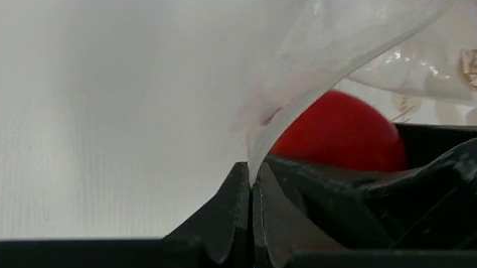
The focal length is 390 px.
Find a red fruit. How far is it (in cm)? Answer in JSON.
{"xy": [340, 131], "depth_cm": 18.1}
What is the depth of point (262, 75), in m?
0.345
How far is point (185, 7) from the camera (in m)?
0.319
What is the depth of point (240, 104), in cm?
33.8
